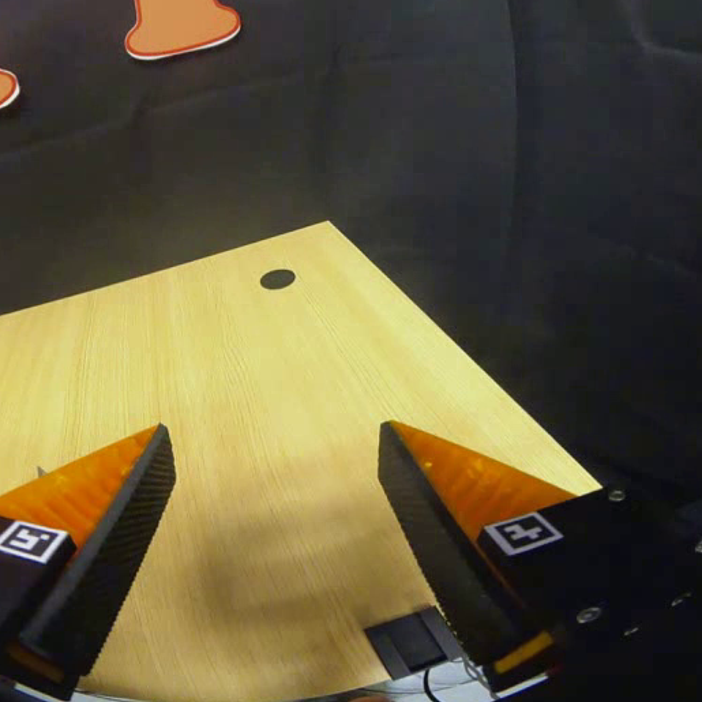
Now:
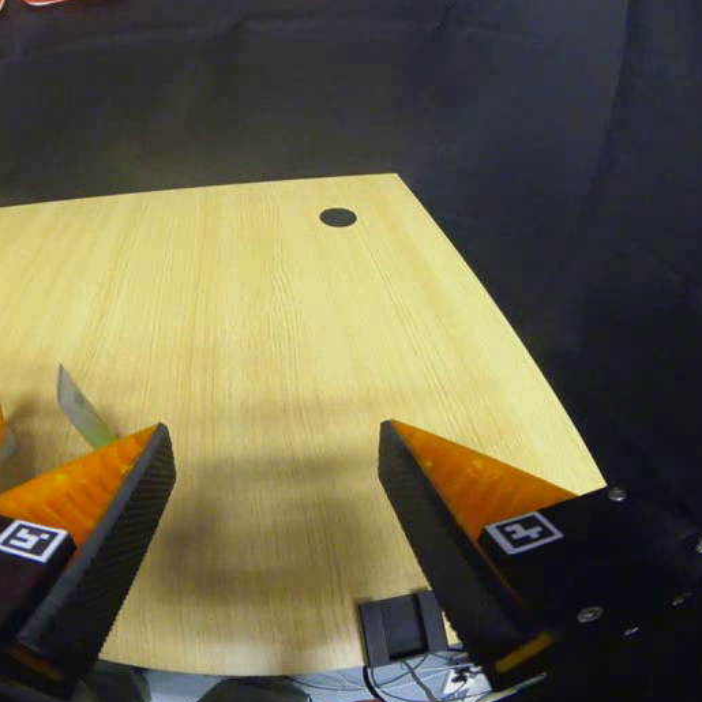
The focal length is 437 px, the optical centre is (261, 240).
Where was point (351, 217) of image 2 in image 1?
[289, 276]
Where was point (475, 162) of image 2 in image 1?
[400, 192]
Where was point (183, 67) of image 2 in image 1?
[96, 163]
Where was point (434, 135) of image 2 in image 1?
[353, 176]
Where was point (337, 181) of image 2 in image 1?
[271, 243]
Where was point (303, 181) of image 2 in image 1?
[239, 250]
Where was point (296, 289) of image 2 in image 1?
[249, 358]
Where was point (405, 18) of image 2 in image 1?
[294, 70]
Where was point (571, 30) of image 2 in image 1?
[460, 40]
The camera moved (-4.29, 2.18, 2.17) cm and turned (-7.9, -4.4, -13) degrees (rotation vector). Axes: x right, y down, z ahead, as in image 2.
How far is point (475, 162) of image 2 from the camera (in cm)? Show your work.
Match in image 1: (400, 192)
Lens distortion: too large to triangulate
Estimated depth ≈ 70.6 cm
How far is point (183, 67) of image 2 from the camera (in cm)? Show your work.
Match in image 1: (96, 163)
Lens distortion: too large to triangulate
Estimated depth ≈ 57.5 cm
